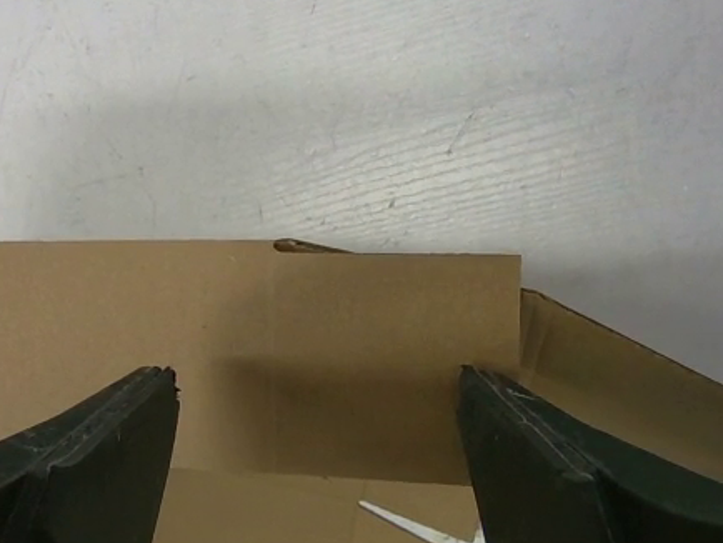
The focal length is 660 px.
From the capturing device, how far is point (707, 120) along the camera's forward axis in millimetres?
268

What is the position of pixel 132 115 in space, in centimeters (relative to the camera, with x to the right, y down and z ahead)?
(-12.9, -8.8, 36.1)

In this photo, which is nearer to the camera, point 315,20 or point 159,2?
point 315,20

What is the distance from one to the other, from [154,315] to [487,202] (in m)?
0.178

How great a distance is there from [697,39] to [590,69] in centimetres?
4.0

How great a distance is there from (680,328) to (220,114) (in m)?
0.241

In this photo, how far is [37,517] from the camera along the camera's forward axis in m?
0.076

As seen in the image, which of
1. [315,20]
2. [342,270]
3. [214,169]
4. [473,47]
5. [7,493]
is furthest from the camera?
[214,169]

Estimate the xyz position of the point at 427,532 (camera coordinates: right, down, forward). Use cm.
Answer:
(3.2, 12.7, 32.2)

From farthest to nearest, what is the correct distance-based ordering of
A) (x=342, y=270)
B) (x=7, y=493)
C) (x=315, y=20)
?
(x=315, y=20)
(x=342, y=270)
(x=7, y=493)

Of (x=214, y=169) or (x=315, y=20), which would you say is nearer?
(x=315, y=20)

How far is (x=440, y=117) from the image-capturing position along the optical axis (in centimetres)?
30.4

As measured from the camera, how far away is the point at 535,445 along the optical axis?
102 mm

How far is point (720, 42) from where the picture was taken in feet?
0.866

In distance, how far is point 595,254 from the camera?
28.6 centimetres

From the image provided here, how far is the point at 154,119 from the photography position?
0.357m

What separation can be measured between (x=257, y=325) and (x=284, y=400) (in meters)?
0.019

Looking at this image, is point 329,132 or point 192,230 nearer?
point 329,132

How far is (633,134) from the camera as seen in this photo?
0.277 m

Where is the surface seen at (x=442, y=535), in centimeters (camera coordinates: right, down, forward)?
(3.9, 12.8, 31.9)

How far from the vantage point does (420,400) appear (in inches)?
6.00

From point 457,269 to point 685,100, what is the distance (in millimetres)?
174

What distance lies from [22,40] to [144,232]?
14.6cm
